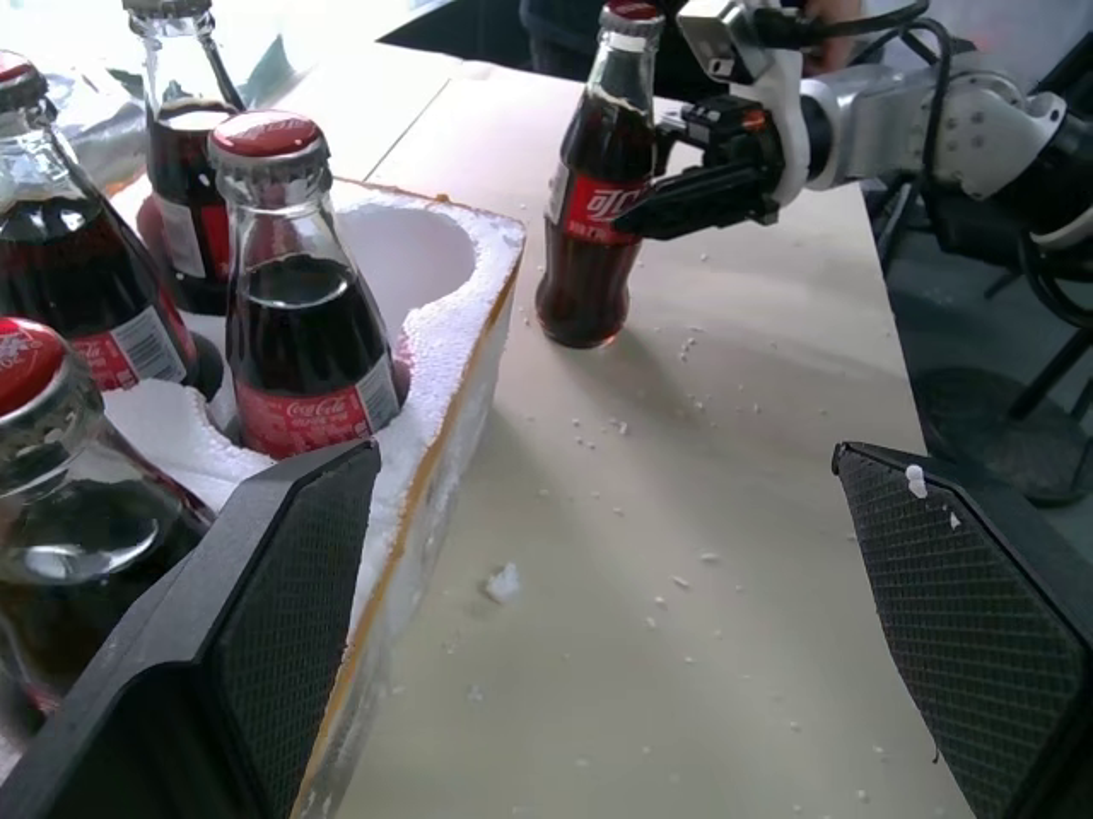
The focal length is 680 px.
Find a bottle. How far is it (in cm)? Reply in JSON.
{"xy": [608, 145], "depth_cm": 31.6}
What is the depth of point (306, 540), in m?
0.076
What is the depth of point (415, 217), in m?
0.293
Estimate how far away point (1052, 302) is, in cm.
40.2
